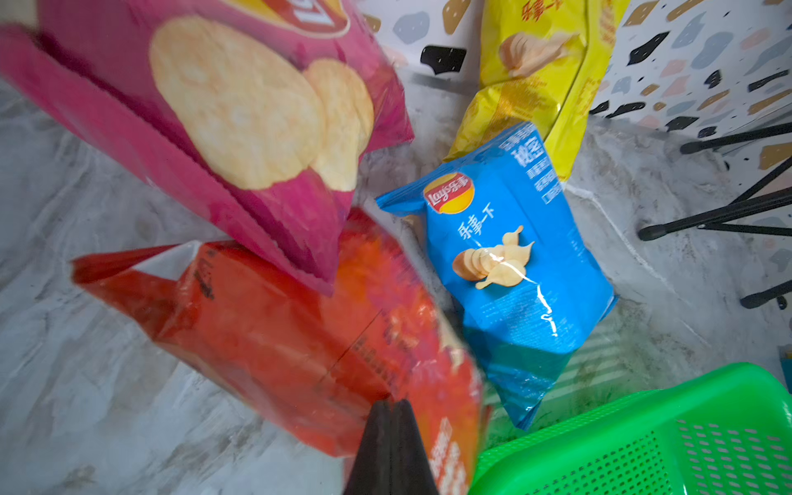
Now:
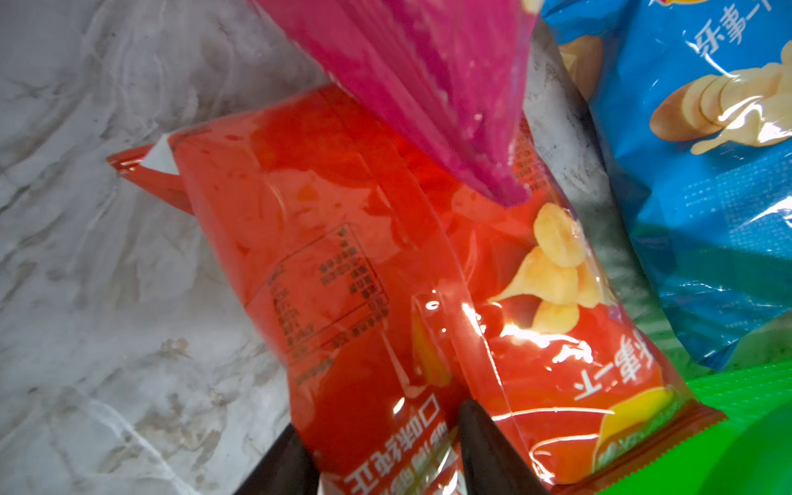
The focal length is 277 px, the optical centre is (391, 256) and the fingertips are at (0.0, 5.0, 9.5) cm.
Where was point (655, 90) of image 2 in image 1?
[449, 252]
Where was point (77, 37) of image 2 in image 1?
[26, 224]
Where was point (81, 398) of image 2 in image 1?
out of view
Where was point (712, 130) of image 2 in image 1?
[482, 276]
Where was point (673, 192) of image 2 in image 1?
[476, 309]
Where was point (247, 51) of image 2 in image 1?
[173, 225]
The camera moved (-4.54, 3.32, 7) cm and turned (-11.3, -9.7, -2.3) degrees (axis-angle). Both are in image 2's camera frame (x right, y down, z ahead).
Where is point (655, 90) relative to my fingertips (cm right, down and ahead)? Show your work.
Same point in image 1: (449, 252)
Lens distortion: small
Without the rotation = (449, 252) rotated by (11.3, 9.7, 2.3) degrees = (504, 198)
Disparity in x = 504 − 655 = -151 px
Pixels from centre = 504 − 391 = 113 px
Depth = (focal length × move right − pixels from centre × move ahead) / disparity = (277 × (-4.54) − 113 × 7) / (-151) = (-1257.58 − 791) / (-151) = -2048.58 / (-151) = 13.6 cm
Right of the camera ≈ 13.0 cm
Down from the camera ≈ -7.6 cm
Offset = (right, down, depth) − fingertips = (13.0, -7.6, 13.6) − (0.0, 5.0, 9.5) = (13.0, -12.6, 4.1) cm
If I closed now, would that point be between the fingertips? no
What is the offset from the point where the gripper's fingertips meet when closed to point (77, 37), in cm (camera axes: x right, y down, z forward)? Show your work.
Same point in image 1: (26, 224)
Lens distortion: small, but non-square pixels can throw off triangulation
Depth by eye ≈ 13.6 cm
Right of the camera ≈ -15.3 cm
Down from the camera ≈ -10.1 cm
Offset = (right, down, depth) − fingertips = (-15.3, -10.1, 13.6) − (0.0, 5.0, 9.5) = (-15.3, -15.1, 4.1) cm
If I closed now, would that point be between the fingertips? no
